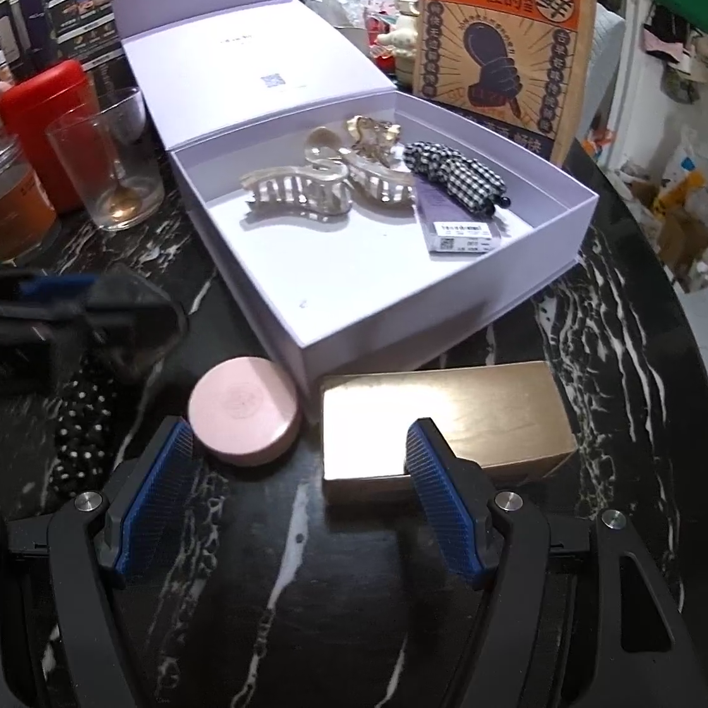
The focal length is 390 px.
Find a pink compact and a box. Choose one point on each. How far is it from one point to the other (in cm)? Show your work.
Pink compact: pixel (241, 409), depth ≈ 16.7 cm
Box: pixel (501, 418), depth ≈ 13.1 cm
Offset in the image plane ≈ 10.2 cm
Depth offset = 16.7 - 13.1 = 3.6 cm
Distance = √(offset in the image plane² + depth offset²) = √(10.2² + 3.6²) = 10.8 cm
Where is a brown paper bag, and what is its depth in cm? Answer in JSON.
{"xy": [508, 44], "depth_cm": 23.0}
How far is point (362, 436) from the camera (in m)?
0.13
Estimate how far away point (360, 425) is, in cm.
13.7
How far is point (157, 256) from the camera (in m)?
0.28
